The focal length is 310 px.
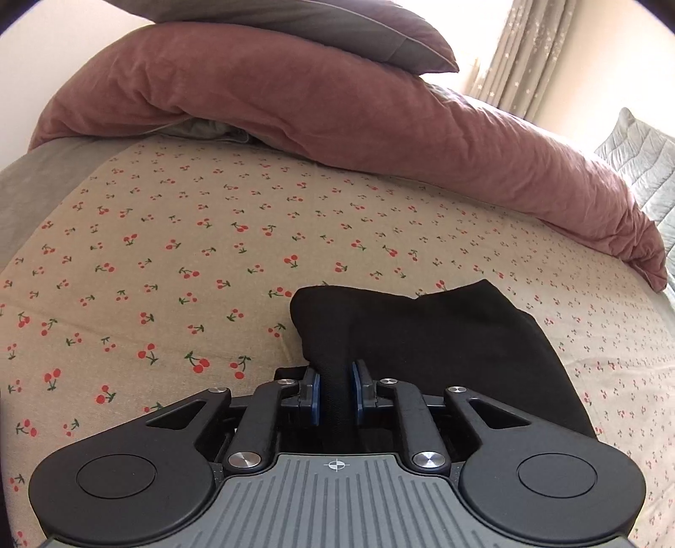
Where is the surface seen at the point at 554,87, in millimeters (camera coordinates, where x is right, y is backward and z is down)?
(1708, -1643, -1608)

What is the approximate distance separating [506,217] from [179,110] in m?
0.590

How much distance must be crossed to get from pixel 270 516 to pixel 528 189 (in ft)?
2.040

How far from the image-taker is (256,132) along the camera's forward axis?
1.342 ft

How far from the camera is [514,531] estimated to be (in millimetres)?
34

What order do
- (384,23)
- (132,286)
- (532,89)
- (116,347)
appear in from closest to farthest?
(116,347) → (132,286) → (384,23) → (532,89)

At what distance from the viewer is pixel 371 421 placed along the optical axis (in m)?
0.089

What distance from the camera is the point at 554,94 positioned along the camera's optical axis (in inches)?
65.87

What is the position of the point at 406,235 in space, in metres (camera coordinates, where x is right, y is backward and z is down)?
(0.080, -0.361, -0.066)

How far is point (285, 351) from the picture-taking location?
0.692 feet

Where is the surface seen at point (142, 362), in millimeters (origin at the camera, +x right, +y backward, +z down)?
(-127, -172, 47)

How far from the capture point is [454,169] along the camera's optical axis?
44.5 centimetres

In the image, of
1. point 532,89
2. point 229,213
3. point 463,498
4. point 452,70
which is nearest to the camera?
point 463,498

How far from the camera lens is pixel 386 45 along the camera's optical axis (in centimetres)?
40.0

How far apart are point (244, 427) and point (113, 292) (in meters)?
0.201

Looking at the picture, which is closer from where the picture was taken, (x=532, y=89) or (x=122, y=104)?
(x=122, y=104)

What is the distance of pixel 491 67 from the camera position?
5.286 feet

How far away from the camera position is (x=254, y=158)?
1.352ft

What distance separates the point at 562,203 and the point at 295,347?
0.626 meters

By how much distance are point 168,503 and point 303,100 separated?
44.4cm

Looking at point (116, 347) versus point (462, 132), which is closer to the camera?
point (116, 347)

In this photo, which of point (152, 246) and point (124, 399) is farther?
point (152, 246)

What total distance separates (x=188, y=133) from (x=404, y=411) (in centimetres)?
51.8
